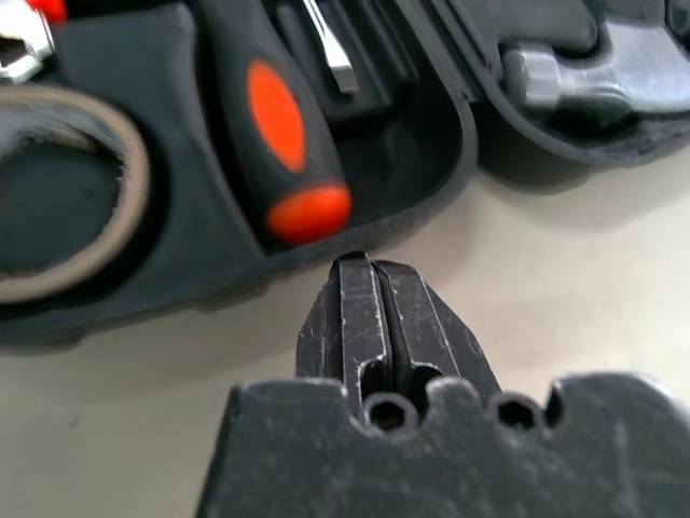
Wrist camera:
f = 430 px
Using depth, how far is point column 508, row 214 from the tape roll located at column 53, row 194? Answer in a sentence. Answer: The distance from point column 508, row 214 to the tape roll located at column 53, row 194 is 12.5 cm.
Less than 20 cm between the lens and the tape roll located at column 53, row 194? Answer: yes
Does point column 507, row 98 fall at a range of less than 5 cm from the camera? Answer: no
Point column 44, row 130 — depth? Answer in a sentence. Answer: Along the camera's viewing axis, point column 44, row 130 is 10.6 cm out.
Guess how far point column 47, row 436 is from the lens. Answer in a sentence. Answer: Point column 47, row 436 is at a depth of 9.4 cm.
